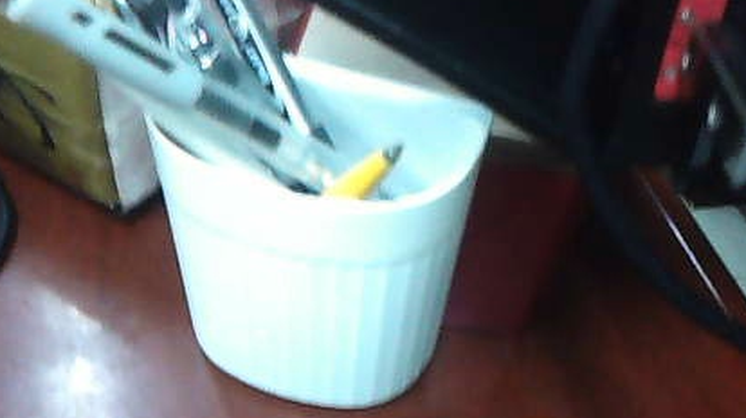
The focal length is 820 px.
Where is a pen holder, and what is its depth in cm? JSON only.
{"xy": [318, 296], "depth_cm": 21.9}
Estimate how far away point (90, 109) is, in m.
0.271
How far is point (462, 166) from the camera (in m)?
0.203
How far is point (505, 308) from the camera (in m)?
0.283
